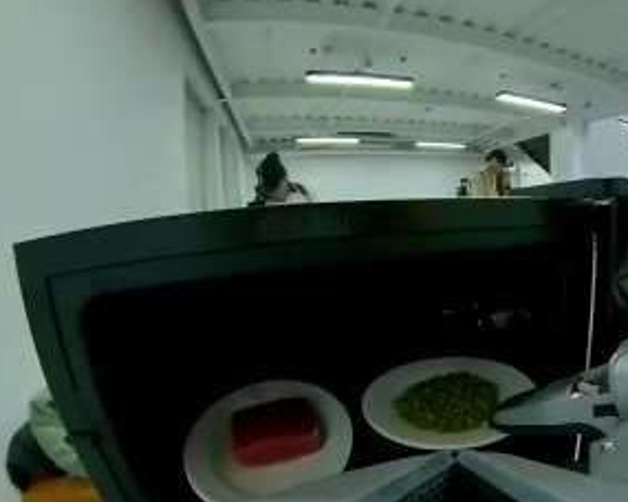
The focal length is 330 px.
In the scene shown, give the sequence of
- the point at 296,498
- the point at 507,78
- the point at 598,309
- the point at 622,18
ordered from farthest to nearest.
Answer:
the point at 507,78
the point at 622,18
the point at 598,309
the point at 296,498

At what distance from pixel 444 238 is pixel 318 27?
3.25 meters

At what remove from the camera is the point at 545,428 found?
0.481ft

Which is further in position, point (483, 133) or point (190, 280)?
point (483, 133)

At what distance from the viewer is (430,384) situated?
0.27 meters

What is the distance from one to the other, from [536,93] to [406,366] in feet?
17.02

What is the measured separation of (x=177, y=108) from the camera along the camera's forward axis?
277.8 cm

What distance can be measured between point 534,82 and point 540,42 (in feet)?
3.35

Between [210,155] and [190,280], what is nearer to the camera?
[190,280]

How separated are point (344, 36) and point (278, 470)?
3784 mm

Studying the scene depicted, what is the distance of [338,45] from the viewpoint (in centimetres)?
340.5

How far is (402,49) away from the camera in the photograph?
3.38 meters

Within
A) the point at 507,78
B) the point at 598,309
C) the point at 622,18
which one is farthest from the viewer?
the point at 507,78

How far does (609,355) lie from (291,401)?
0.842ft

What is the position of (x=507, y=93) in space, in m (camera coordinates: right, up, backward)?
(2.285, 2.123, -3.608)

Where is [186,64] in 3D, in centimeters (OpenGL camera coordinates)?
(-121.3, 162.5, -297.9)

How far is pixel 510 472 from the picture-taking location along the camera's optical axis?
0.223 feet

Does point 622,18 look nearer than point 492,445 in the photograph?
No

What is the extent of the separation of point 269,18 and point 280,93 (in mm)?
1699

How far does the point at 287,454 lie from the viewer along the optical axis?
0.704 feet

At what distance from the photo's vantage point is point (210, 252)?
185mm

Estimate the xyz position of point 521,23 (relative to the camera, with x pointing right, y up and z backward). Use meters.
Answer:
(1.733, 2.284, -2.481)

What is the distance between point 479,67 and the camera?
11.442 ft
